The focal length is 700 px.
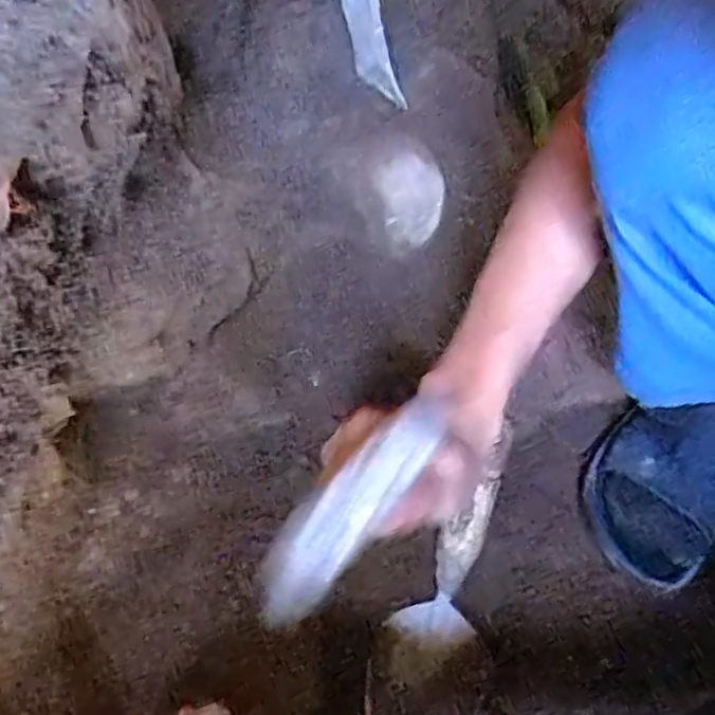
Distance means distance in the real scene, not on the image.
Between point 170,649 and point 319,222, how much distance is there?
323mm

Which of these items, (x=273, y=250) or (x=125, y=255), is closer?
(x=125, y=255)

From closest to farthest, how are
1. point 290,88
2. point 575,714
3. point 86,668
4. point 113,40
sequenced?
1. point 113,40
2. point 86,668
3. point 575,714
4. point 290,88

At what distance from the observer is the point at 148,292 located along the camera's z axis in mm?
452

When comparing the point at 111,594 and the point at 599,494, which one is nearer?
the point at 111,594

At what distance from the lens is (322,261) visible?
1.805ft

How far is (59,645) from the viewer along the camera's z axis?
43.8 centimetres

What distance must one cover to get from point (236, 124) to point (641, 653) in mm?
502

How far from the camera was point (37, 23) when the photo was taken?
291 mm

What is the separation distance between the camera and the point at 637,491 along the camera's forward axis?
1.792ft

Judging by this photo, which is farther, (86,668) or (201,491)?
(201,491)

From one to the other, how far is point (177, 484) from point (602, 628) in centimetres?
33.9

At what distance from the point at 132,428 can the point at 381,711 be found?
0.282 metres

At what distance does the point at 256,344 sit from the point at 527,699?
0.336 meters

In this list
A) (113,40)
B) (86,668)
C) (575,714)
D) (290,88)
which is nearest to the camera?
(113,40)

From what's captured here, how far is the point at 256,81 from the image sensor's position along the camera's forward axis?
55.2cm

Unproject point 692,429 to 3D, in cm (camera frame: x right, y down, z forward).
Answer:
(25.9, 5.6, 54.3)

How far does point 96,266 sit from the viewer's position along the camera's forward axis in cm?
42.7

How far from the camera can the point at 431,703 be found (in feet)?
1.738

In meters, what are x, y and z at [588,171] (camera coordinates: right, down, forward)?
(0.148, -0.119, 0.449)

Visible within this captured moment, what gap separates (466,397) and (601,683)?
10.62 inches

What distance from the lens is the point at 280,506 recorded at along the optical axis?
20.70 inches

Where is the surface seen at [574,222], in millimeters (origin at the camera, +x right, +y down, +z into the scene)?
(138, -86, 445)
